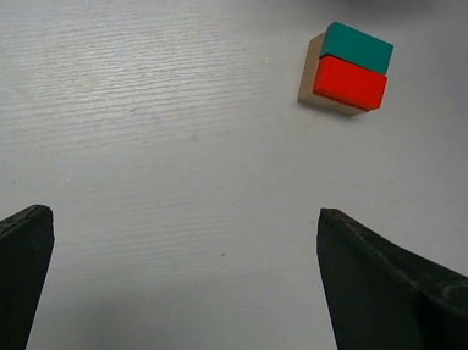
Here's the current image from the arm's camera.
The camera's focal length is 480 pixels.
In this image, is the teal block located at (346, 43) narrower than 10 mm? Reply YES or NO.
NO
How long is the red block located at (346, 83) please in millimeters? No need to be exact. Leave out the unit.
53
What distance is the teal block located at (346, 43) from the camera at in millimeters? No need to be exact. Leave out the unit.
347
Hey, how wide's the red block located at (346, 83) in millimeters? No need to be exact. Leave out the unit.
29
